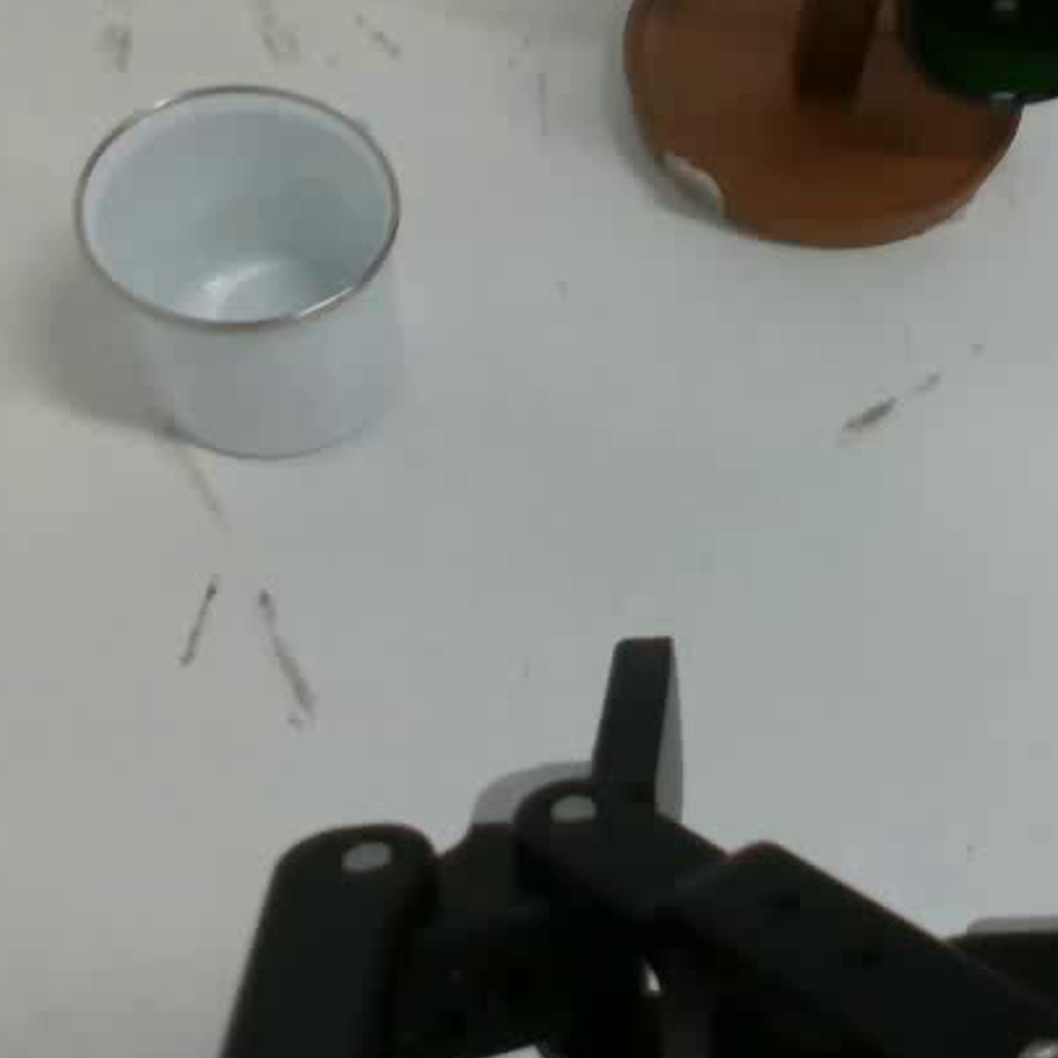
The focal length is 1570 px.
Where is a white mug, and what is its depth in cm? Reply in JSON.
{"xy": [241, 204], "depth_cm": 48.4}
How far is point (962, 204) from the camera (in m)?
0.560
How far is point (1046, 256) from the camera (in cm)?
56.7
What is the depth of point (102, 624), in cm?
45.4
